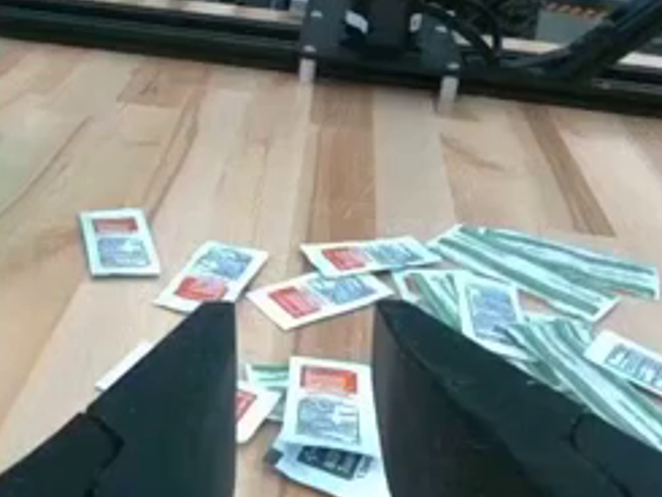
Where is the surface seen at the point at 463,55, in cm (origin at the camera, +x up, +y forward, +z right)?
(15.0, 68.4, 10.0)

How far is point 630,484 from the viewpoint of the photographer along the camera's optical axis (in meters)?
0.067

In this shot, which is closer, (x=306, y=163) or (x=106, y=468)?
(x=106, y=468)

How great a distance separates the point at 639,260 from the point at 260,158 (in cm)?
21.6

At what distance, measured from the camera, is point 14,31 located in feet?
2.215

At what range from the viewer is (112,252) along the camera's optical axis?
405 millimetres

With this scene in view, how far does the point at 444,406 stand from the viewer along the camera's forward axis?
83mm

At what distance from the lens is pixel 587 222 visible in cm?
50.7

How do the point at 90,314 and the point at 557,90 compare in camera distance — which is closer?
the point at 90,314

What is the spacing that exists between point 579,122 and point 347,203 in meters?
0.251

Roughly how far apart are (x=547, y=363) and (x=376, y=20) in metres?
0.364

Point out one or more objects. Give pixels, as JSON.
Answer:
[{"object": "packets", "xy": [441, 309]}]

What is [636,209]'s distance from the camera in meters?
0.530

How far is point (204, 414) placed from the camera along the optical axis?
2.97 inches

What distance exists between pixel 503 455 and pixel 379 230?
0.392m

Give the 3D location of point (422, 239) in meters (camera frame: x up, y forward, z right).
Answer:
(0.006, 0.460, 0.046)

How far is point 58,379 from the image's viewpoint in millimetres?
322

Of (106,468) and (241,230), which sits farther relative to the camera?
(241,230)
